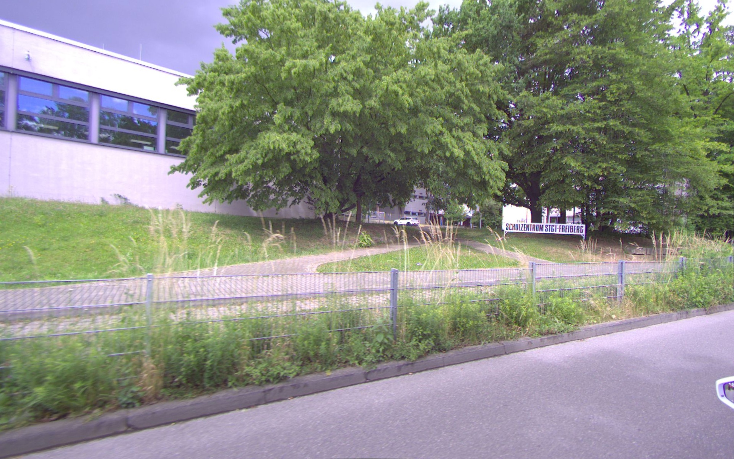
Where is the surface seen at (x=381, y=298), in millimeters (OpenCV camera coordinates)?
(242, 1322, 7881)

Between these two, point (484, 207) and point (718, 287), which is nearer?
point (718, 287)

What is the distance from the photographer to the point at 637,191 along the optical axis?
58.6ft

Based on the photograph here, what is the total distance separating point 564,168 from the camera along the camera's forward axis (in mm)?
18704

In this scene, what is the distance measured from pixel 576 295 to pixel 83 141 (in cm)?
2215

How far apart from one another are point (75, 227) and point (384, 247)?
32.7ft

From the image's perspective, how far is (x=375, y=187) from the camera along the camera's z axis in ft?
77.6

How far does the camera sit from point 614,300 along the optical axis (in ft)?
22.6

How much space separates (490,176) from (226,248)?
34.6ft

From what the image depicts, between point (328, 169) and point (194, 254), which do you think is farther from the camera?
point (328, 169)

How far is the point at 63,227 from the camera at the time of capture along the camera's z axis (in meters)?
11.0

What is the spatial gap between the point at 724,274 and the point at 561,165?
13969 mm

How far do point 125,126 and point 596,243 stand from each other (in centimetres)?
2547

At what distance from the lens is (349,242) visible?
51.8 ft

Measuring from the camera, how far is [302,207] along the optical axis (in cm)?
2729

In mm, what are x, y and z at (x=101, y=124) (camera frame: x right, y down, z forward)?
(-13694, -5283, 19230)

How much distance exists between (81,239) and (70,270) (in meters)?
2.03

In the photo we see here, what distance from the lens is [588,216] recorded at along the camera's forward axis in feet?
65.8

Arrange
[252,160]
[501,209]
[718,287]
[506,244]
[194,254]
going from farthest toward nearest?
[501,209]
[506,244]
[252,160]
[194,254]
[718,287]

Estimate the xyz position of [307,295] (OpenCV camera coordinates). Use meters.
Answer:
(-1.28, 1.24, 7.78)

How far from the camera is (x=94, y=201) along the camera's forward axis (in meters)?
15.4

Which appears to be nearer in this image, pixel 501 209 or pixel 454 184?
pixel 454 184

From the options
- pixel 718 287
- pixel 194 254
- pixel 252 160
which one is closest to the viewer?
pixel 718 287
